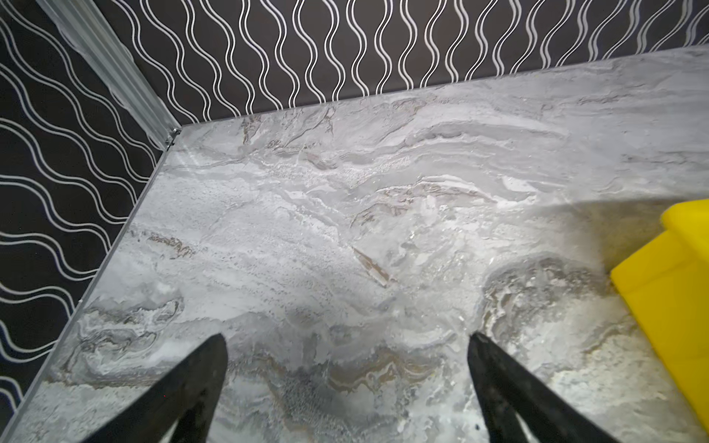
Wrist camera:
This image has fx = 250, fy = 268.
please estimate depth for the spot at pixel 496,353
Approximately 0.081 metres
please estimate depth for the spot at pixel 363,197
Approximately 0.290 metres
please estimate depth for the spot at pixel 164,77
Approximately 0.413 metres
please estimate depth for the spot at pixel 83,102
Approximately 0.339 metres
please estimate depth for the spot at pixel 317,115
Approximately 0.402 metres
